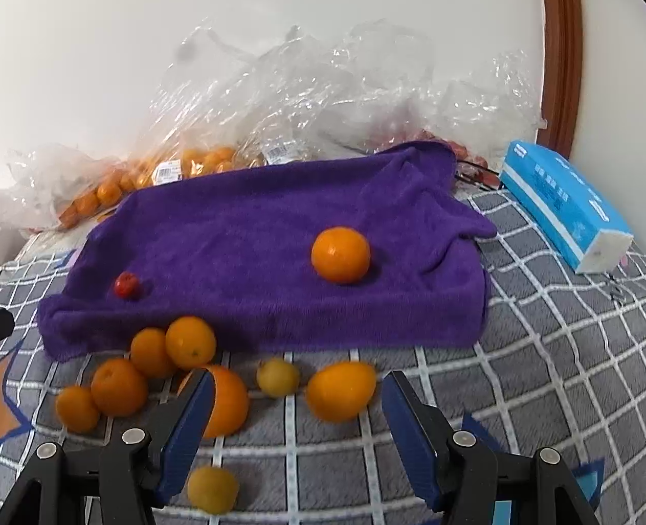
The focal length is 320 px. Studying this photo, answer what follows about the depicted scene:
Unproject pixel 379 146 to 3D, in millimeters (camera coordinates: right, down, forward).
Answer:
(70, -141, 363)

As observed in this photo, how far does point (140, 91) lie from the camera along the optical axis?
15.14 inches

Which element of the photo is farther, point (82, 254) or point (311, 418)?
point (82, 254)

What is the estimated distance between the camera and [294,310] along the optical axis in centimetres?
18.0

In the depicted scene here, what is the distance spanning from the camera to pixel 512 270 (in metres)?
0.237

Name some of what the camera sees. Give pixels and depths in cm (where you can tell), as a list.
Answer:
- folded purple towel (241,233): 29.7 cm
- grey checked bedcover (573,381)

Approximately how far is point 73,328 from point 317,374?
19.3 cm

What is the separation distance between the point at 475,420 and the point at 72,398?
0.254 meters

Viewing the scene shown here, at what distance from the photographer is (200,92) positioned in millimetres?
360

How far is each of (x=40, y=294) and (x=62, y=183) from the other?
0.546 ft

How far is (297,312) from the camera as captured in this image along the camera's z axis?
0.594 ft

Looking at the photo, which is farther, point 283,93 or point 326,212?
point 283,93

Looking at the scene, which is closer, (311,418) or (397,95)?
(311,418)

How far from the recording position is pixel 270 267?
257mm

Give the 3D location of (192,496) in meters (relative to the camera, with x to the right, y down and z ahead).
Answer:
(-0.062, 0.113, 0.113)

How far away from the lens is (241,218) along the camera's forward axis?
1.039 feet

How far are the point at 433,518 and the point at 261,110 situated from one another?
43.4 cm

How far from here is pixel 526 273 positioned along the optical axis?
228 millimetres
